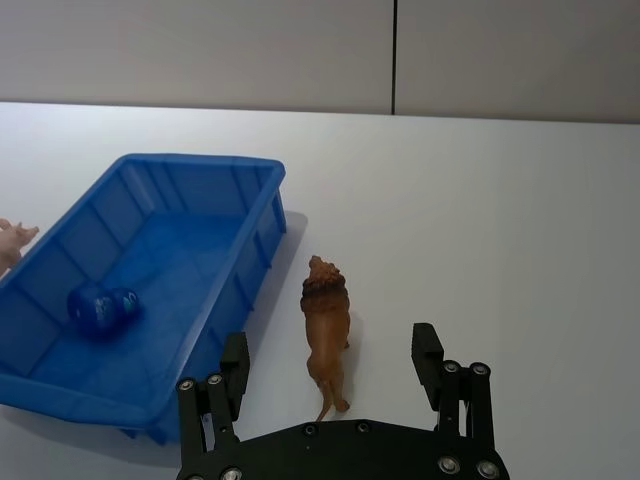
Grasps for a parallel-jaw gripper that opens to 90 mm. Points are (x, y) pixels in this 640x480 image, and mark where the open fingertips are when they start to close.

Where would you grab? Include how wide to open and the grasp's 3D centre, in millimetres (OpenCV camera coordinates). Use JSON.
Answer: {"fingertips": [[271, 320], [380, 308]], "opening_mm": 78, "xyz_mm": [6, 52, 279]}

